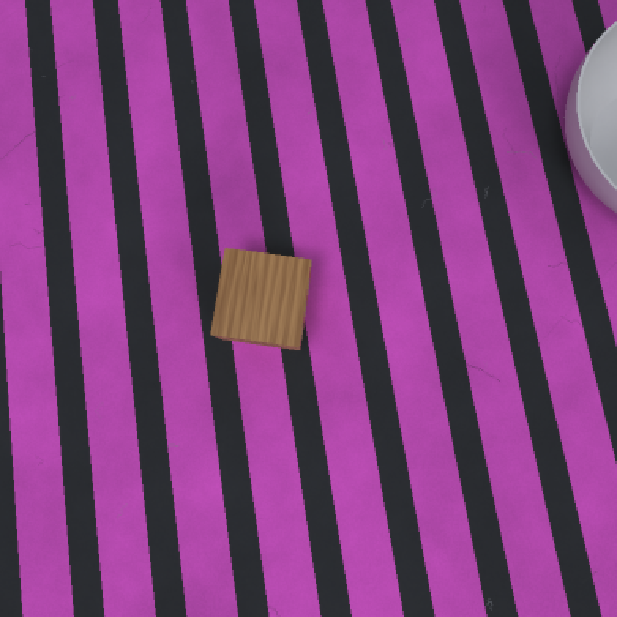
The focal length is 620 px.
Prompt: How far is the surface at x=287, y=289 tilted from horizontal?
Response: 0 deg

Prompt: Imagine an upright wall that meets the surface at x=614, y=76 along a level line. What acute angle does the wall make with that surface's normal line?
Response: 43 deg

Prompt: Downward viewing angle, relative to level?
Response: 84 deg

